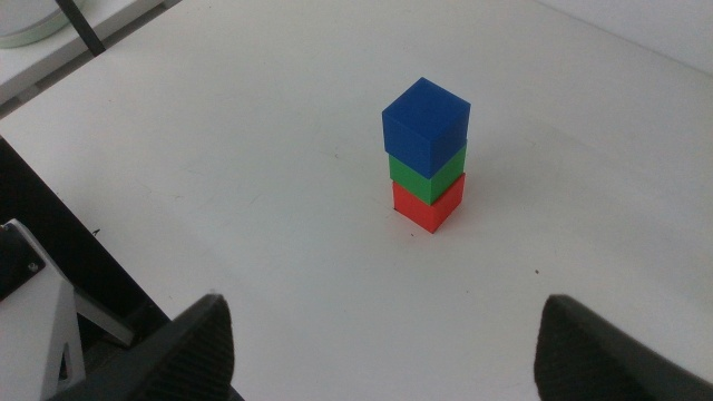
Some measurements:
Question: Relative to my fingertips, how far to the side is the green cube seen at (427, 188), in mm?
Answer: right by 56 millimetres

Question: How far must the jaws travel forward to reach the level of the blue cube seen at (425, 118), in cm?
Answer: 29.5 centimetres

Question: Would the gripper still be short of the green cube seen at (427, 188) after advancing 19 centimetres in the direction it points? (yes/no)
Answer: yes

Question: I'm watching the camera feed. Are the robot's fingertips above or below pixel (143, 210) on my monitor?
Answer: below

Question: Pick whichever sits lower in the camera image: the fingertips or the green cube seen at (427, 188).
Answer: the fingertips

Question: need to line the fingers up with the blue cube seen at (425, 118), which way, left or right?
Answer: right

